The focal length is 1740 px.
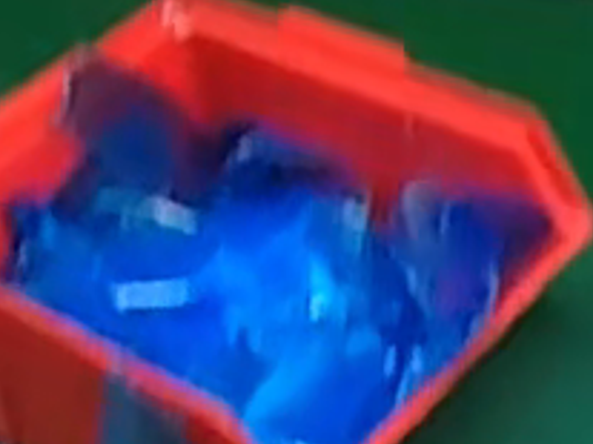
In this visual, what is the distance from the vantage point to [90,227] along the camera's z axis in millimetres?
459

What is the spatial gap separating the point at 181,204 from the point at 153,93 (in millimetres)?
32

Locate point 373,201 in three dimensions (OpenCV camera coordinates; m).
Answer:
(0.020, -0.005, 0.445)

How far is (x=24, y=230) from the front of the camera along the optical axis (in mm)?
448

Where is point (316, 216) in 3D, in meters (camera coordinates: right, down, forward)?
(0.005, -0.001, 0.448)

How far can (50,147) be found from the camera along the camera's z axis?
448 mm

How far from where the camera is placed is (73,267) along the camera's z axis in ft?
1.460

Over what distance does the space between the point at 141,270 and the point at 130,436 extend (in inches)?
2.89

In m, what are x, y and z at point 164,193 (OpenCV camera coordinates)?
(-0.036, -0.008, 0.475)

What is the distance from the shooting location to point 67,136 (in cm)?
45.4

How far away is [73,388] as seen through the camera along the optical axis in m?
0.393

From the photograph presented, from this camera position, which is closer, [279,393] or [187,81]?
[279,393]

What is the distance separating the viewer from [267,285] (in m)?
0.442

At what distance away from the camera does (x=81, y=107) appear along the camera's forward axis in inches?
18.08

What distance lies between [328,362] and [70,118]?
9.5 cm

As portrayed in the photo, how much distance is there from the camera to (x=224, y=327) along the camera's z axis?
1.430 feet

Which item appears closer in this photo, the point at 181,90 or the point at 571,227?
the point at 571,227

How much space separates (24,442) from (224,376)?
5.2 centimetres

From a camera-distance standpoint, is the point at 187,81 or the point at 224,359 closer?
the point at 224,359

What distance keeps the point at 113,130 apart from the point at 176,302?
0.054 metres
